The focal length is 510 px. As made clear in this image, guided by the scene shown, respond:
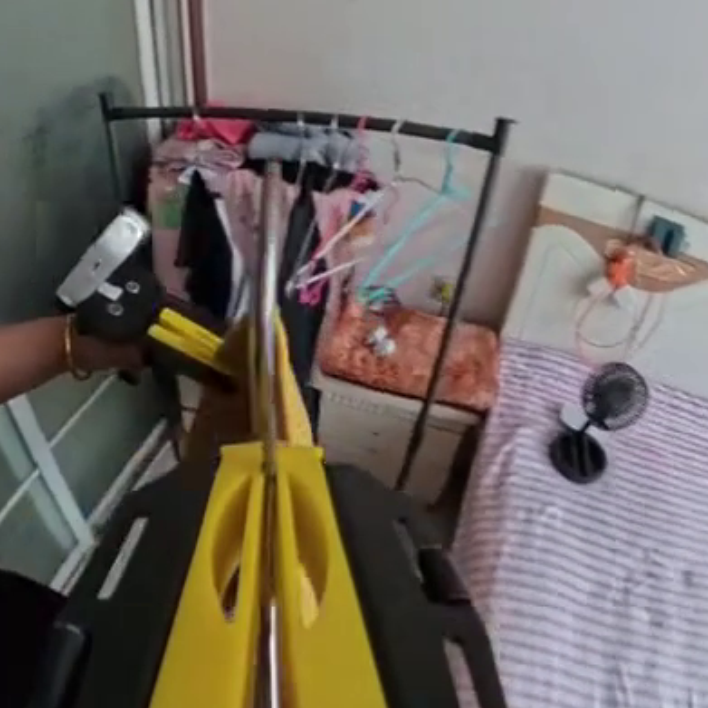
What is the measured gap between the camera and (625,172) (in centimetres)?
129.2

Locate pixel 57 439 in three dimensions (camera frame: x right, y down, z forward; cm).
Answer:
(-79.5, 20.9, 119.6)

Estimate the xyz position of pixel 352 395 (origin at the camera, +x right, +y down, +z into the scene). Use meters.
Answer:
(-0.004, 0.113, 1.406)

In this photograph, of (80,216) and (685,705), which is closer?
(685,705)

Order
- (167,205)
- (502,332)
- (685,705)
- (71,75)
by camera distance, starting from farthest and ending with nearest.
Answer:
(502,332) → (167,205) → (71,75) → (685,705)

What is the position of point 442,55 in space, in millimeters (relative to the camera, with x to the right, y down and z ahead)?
(255, -797, 1257)

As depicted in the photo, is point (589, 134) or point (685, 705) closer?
point (685, 705)

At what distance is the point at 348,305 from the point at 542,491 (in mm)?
753

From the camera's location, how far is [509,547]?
3.307 feet

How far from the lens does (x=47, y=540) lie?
46.94 inches

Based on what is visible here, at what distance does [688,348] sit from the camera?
4.593ft

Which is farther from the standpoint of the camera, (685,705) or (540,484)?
(540,484)

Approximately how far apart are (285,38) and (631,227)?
3.518 feet

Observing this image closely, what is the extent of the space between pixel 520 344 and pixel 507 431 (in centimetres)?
36.6

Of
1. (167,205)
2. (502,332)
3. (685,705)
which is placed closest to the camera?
(685,705)

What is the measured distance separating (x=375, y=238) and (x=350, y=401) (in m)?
0.52

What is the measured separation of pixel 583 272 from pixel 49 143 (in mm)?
1417

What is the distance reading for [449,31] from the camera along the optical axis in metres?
1.22

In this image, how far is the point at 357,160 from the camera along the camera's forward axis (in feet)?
4.14

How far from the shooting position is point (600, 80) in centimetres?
118.8

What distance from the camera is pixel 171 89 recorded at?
1375 mm

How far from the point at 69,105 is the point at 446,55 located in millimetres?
956

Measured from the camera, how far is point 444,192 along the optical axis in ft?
4.82
